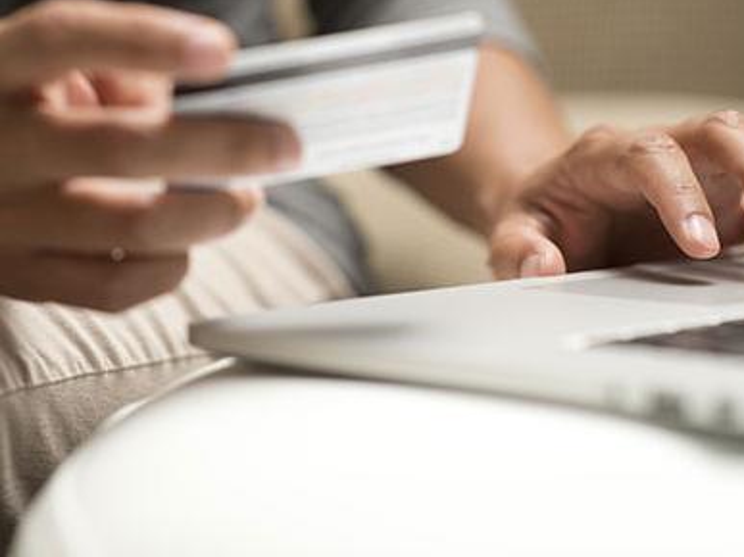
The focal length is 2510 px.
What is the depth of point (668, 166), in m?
0.69
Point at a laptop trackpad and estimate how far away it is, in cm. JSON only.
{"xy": [723, 279], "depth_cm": 66.6}
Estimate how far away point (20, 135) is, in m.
0.62
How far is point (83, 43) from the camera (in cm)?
58.9
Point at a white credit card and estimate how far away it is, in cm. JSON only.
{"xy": [354, 95], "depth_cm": 58.6}
